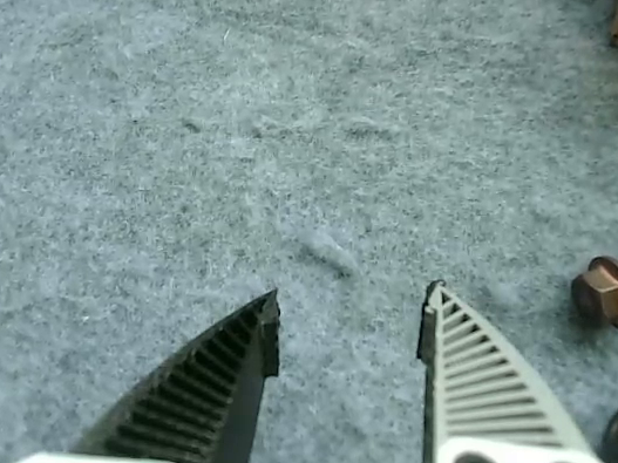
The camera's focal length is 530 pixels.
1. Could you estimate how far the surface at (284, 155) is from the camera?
0.177 meters
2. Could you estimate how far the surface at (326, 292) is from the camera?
0.159 meters
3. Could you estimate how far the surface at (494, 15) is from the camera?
0.184 meters
